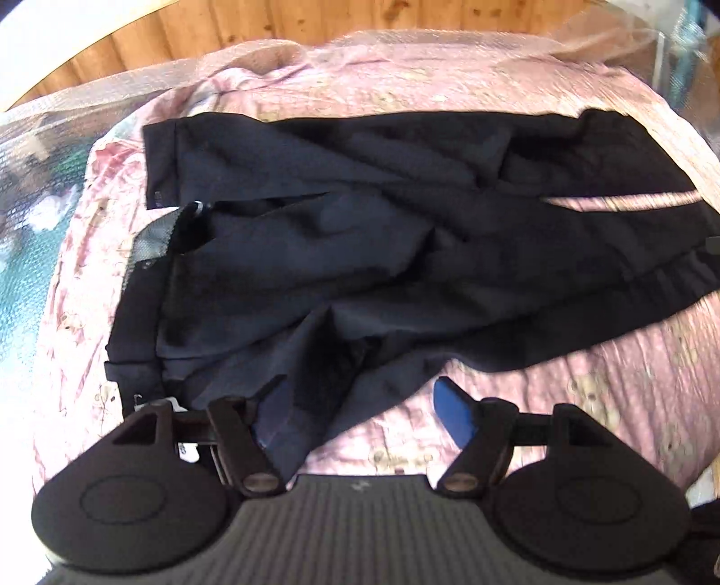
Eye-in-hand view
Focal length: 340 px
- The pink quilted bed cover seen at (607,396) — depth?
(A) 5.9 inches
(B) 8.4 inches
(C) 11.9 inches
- B
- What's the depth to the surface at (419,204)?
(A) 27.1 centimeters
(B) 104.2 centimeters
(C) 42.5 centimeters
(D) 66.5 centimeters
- A
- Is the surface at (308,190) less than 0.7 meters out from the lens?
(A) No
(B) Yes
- B
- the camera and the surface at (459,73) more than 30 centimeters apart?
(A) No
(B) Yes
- B
